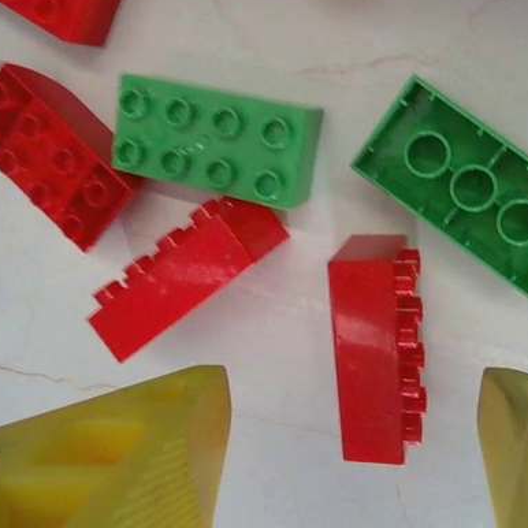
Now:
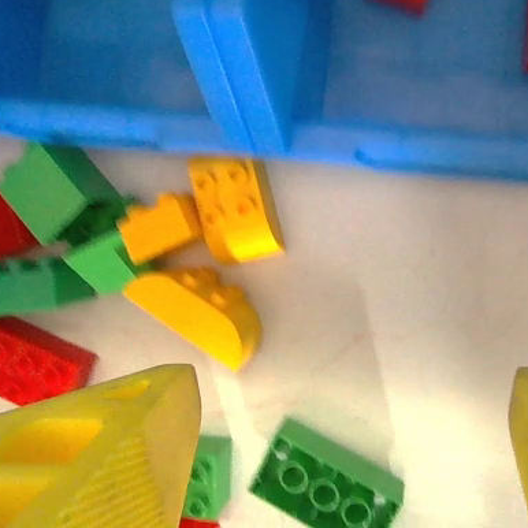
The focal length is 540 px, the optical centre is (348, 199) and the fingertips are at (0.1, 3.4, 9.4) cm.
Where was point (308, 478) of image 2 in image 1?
[451, 156]
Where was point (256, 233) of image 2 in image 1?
out of view
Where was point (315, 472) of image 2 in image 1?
[460, 151]
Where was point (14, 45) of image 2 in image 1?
out of view
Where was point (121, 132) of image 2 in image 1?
out of view
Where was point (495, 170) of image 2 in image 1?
out of view
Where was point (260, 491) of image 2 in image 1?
[371, 170]
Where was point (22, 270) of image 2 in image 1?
out of view
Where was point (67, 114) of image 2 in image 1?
out of view
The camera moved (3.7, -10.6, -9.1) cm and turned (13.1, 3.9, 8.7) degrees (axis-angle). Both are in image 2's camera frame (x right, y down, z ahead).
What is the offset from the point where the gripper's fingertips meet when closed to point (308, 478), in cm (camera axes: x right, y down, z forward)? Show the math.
In image 1: (451, 156)
Lens distortion: small
With the camera's turn undone = (451, 156) rotated by (-13.1, -3.9, -8.7) degrees = (415, 267)
Disparity in y = 267 − 478 = -211 px
Pixels from centre = 267 − 199 = 68 px
Depth = (focal length × move down − pixels from centre × move ahead) ÷ disparity = (540 × (-10.6) − 68 × (-9.1)) ÷ (-211) = (-5724 − (-618.8)) ÷ (-211) = -5105.2 ÷ (-211) = 24.2 cm
Right of the camera = (x − centre x) × depth ÷ focal length = (308 − 348) × 24.2 ÷ 540 = -1.8 cm
Down from the camera = (y − centre y) × depth ÷ focal length = (478 − 199) × 24.2 ÷ 540 = 12.5 cm
Offset = (right, down, depth) − fingertips = (-1.8, 12.5, 24.2) − (0.1, 3.4, 9.4) = (-1.9, 9.1, 14.8) cm
Between the fingers? no
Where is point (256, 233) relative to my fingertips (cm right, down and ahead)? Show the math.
In image 1: out of view, so can't triangulate
Depth ≈ 24.7 cm
Right of the camera = (x − centre x) × depth ÷ focal length = (256 − 348) × 24.7 ÷ 540 = -4.2 cm
Down from the camera = (y − centre y) × depth ÷ focal length = (233 − 199) × 24.7 ÷ 540 = 1.6 cm
Offset = (right, down, depth) − fingertips = (-4.2, 1.6, 24.7) − (0.1, 3.4, 9.4) = (-4.3, -1.8, 15.3) cm
Between the fingers? no
